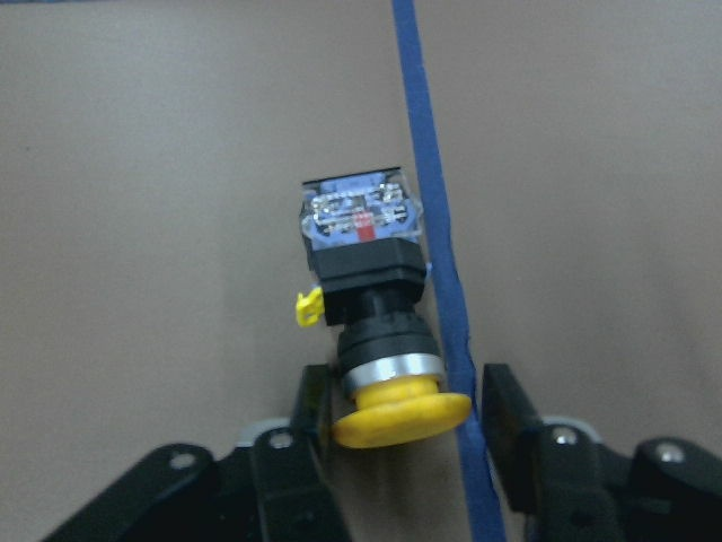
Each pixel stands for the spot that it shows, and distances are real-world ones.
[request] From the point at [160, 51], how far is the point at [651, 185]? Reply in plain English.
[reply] It's about 22.0 centimeters.
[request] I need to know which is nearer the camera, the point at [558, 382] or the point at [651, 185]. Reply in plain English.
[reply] The point at [558, 382] is closer to the camera.
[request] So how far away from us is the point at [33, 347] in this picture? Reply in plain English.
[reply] About 17.8 centimeters.
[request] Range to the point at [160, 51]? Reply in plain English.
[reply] Roughly 23.8 centimeters.
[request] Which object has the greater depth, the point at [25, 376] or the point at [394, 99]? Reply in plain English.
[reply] It would be the point at [394, 99].
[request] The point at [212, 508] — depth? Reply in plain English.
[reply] I'd estimate 10.2 centimeters.
